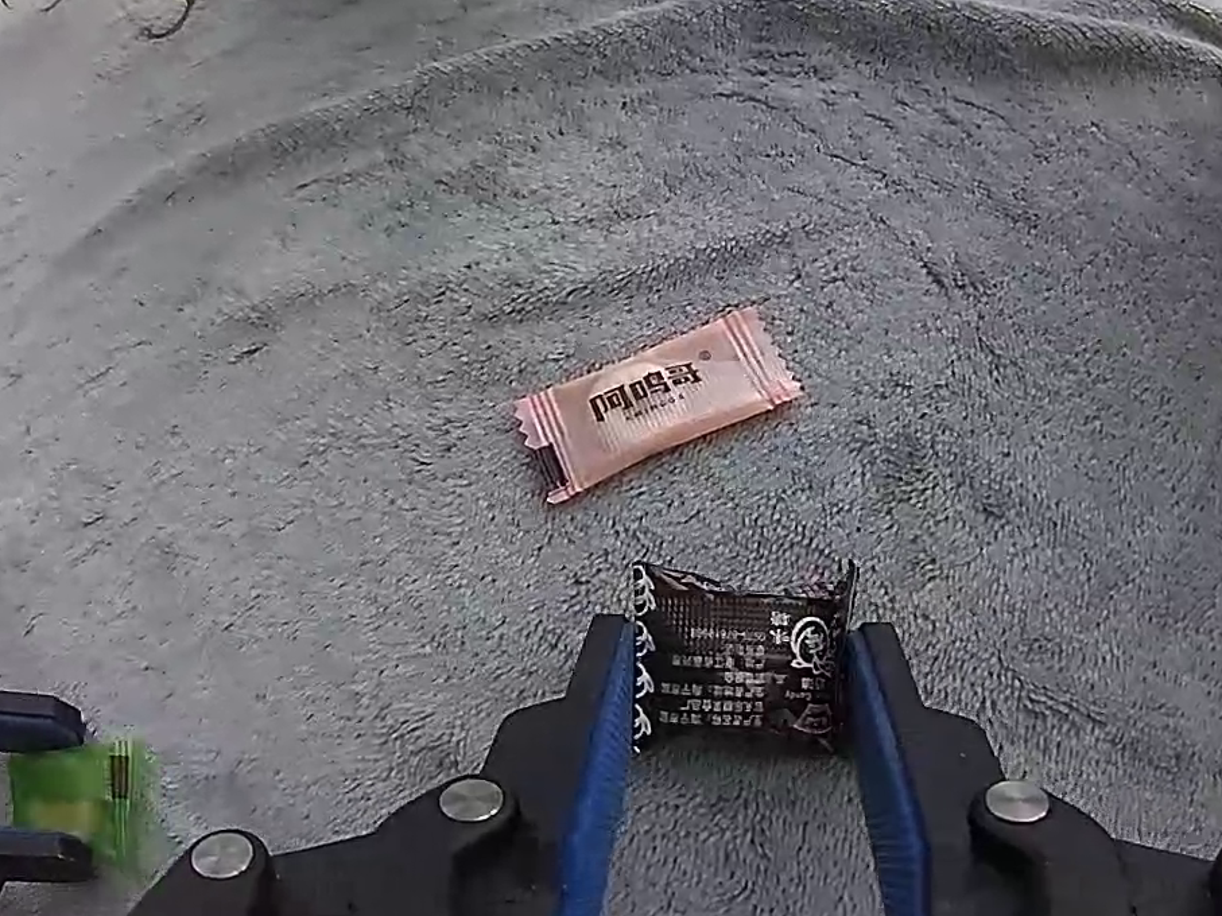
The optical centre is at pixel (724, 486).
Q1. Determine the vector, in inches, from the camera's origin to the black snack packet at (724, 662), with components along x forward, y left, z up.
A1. (4.6, 0.0, -1.3)

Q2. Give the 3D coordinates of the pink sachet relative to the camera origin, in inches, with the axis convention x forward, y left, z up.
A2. (5.7, 0.2, 0.4)

